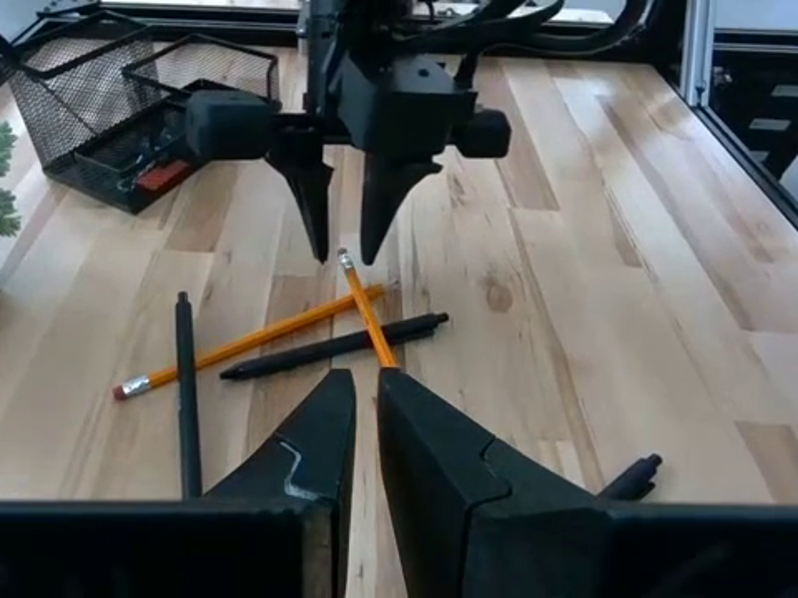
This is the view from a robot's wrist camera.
required lateral move for the short orange pen-like stick located at 140,384 = left
TCP to the black pen located at 413,329 along tool axis (centimeters) = 20.8
required lateral move for the black pen located at 413,329 = right
tool tip to the short orange pen-like stick located at 140,384 along axis (centimeters) = 16.9
